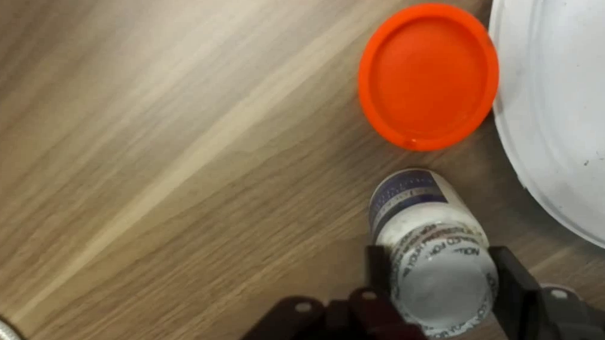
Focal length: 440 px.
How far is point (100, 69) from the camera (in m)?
0.215
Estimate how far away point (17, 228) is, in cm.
24.7
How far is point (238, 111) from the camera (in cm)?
21.9
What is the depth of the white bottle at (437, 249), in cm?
16.3
